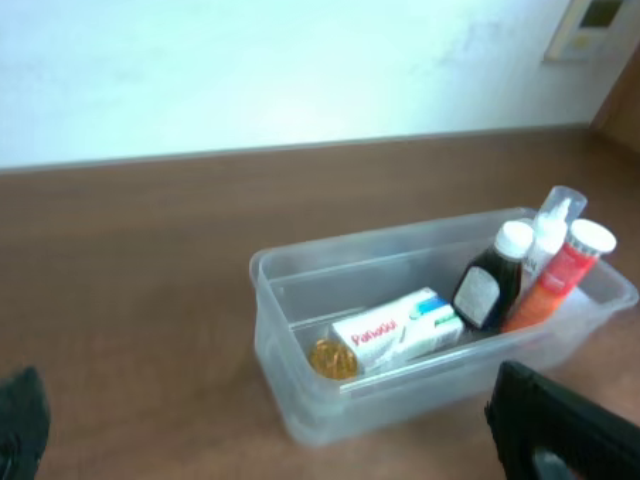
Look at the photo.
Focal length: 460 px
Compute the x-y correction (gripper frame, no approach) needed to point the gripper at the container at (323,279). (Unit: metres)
right by 0.044 m, down by 0.147 m
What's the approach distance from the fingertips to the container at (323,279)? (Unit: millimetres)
about 271 mm
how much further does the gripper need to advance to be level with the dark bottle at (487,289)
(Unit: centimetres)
about 30.1 cm
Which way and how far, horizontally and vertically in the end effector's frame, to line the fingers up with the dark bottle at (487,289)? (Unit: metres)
right by 0.207 m, down by 0.178 m
